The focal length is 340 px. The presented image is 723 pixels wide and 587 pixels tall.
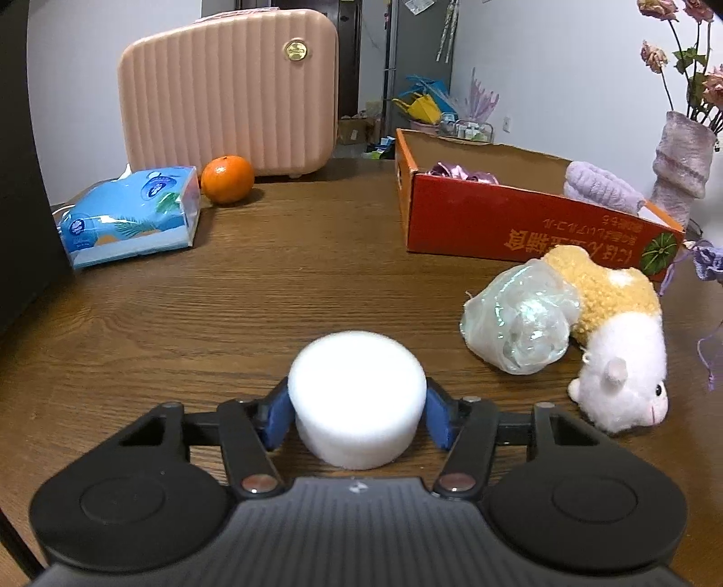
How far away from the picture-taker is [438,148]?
434 millimetres

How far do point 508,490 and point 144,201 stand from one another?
0.328 meters

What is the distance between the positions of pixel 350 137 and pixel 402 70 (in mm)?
1534

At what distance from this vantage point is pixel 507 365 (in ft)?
0.528

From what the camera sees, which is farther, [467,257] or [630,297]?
[467,257]

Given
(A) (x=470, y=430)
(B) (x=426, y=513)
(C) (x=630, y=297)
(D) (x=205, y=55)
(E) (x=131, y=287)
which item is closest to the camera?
(B) (x=426, y=513)

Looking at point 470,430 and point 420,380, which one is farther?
point 420,380

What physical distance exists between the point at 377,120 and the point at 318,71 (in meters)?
3.938

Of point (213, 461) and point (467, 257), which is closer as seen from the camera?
point (213, 461)

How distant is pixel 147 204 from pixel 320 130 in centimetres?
23.6

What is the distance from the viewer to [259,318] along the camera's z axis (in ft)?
0.710

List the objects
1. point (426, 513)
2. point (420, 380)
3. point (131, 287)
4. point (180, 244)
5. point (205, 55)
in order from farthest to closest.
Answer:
point (205, 55)
point (180, 244)
point (131, 287)
point (420, 380)
point (426, 513)

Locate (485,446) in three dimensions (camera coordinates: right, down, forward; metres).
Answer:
(0.032, 0.036, 0.076)

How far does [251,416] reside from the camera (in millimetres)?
105

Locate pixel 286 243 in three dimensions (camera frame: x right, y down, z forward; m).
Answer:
(-0.065, -0.053, 0.295)

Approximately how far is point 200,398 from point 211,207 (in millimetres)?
272

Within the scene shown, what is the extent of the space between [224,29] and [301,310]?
0.365 meters

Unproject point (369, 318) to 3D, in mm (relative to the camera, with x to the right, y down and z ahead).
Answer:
(7, 10, 222)

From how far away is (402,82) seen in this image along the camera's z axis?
7.874 ft

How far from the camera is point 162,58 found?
0.292 meters

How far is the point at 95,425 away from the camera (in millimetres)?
138

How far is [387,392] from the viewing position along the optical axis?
0.126 metres

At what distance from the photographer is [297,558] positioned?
0.131 ft
